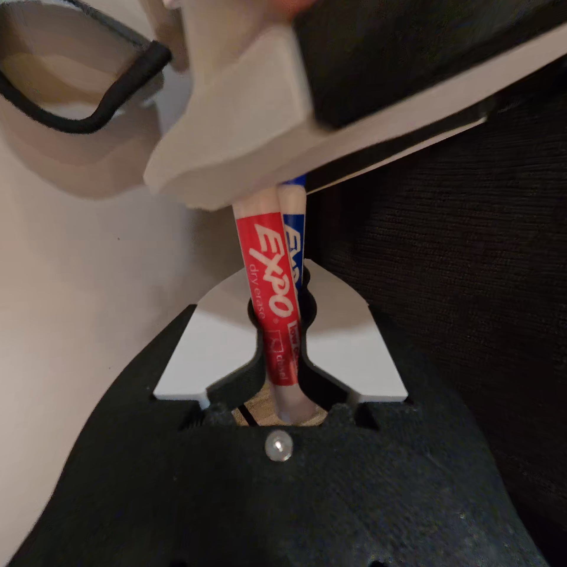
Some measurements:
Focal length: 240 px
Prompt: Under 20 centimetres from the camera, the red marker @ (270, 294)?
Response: yes

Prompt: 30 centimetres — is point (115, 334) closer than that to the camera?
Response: yes

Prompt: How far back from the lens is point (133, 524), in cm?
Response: about 4.0 centimetres

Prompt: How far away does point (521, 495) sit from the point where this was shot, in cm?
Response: about 17.9 centimetres

